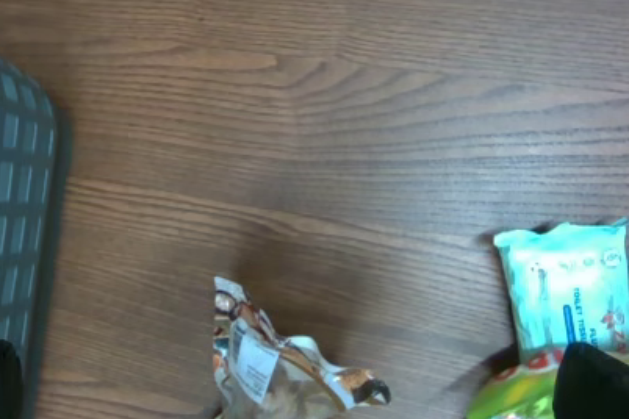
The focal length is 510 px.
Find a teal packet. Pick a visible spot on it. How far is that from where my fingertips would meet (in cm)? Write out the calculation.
Where the fingertips would meet: at (275, 372), depth ≈ 9.5 cm
Teal packet: at (565, 263), depth ≈ 32.4 cm
Ahead = object depth − fingertip depth = 32.4 − 9.5 = 22.9 cm
Right of the fingertips ≈ 18.4 cm
Down from the fingertips ≈ 1.2 cm
Total distance = √(ahead² + right² + down²) = √(22.9² + 18.4² + 1.2²) = 29.4 cm
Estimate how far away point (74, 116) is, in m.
0.432
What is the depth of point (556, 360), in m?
0.087
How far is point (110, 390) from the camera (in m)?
0.413
